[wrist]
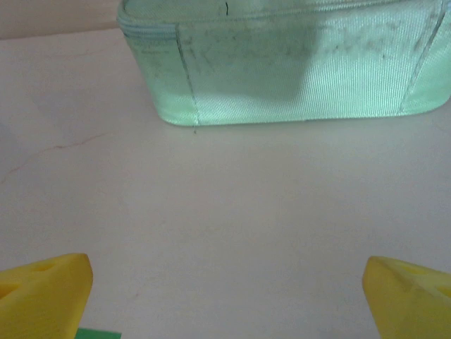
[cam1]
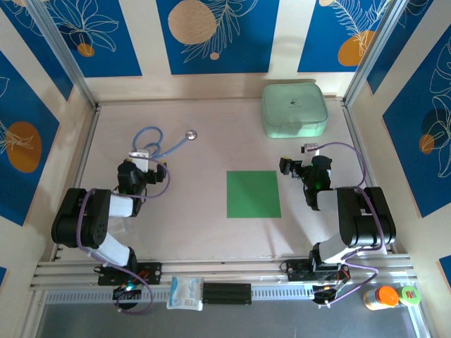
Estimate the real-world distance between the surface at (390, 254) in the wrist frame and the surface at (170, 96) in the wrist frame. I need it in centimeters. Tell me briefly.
roughly 18.4 centimeters
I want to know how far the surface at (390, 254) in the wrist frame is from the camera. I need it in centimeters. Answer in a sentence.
It's roughly 15.4 centimeters from the lens.
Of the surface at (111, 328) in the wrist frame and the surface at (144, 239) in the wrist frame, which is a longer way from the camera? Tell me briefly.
the surface at (144, 239) in the wrist frame
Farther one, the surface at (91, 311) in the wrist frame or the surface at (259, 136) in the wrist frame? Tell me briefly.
Farther: the surface at (259, 136) in the wrist frame
